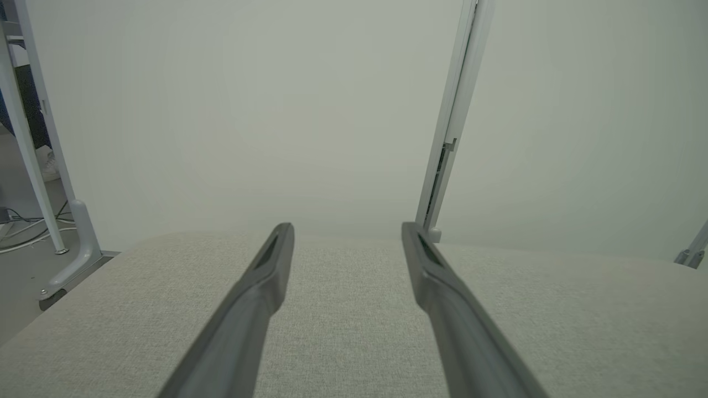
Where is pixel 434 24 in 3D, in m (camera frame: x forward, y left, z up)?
(0.605, -0.177, 0.423)

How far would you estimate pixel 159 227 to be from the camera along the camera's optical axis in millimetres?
770

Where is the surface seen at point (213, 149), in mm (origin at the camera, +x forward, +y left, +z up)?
(690, 368, 156)

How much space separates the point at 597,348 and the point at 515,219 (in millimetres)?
601

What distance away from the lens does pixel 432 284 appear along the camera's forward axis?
0.08m

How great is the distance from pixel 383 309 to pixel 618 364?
0.783ft

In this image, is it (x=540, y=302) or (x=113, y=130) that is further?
(x=113, y=130)

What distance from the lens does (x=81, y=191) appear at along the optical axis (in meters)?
0.71

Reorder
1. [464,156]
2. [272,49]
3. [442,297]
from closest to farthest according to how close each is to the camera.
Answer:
[442,297], [272,49], [464,156]

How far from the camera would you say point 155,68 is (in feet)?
1.99

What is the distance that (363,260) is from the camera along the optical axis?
39.0 centimetres

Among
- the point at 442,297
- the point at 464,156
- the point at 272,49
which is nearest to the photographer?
the point at 442,297

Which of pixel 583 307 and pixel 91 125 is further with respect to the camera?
pixel 91 125

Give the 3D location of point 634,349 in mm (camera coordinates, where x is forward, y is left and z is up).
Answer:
(274, -299, -151)

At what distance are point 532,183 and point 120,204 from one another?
117.2 centimetres

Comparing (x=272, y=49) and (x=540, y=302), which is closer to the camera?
(x=540, y=302)

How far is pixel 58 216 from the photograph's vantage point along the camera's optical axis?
1.08 metres

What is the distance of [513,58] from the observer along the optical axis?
64.0cm

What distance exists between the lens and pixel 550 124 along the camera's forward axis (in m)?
0.70

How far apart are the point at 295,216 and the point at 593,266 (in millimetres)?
664

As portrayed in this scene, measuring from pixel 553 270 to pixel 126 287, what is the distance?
58.5cm

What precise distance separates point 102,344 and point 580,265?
0.65 meters

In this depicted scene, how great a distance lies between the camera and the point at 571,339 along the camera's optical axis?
0.28 meters
